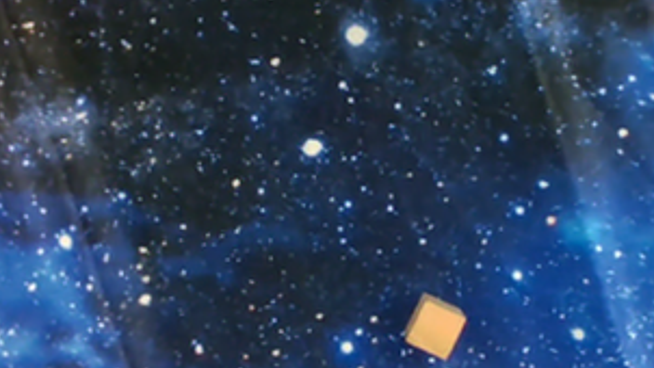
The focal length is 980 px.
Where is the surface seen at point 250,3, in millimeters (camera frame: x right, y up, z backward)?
(-33, 78, -426)

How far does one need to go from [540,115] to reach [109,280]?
0.201 meters

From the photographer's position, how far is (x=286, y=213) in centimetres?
43.3

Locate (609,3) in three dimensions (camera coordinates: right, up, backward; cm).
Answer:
(12.4, 7.9, -41.9)

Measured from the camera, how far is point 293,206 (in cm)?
43.2

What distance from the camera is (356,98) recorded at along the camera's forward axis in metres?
0.428

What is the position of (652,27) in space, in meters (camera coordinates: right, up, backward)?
(0.143, 0.069, -0.419)

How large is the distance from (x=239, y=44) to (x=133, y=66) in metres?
0.047

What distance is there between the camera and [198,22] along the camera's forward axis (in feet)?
1.401

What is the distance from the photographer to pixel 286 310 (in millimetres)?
436

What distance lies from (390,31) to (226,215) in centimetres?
10.8

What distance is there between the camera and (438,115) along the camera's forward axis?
0.426m

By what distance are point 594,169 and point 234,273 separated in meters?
0.165

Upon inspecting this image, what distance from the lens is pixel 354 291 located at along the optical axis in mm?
434

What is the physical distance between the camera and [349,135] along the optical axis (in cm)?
42.9

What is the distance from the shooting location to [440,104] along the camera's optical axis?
426 mm

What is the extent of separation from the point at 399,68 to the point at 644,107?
110 mm

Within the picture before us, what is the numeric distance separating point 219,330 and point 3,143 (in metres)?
0.123
